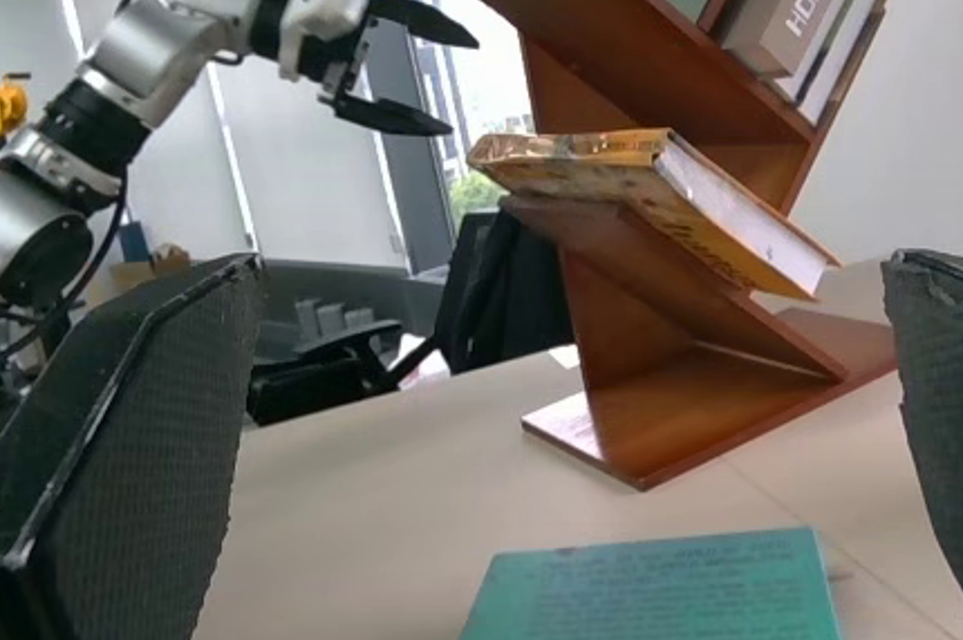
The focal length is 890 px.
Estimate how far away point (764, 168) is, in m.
0.583
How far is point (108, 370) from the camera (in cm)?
6.9
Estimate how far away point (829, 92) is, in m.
0.563
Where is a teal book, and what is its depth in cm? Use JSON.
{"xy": [699, 632], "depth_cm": 32.5}
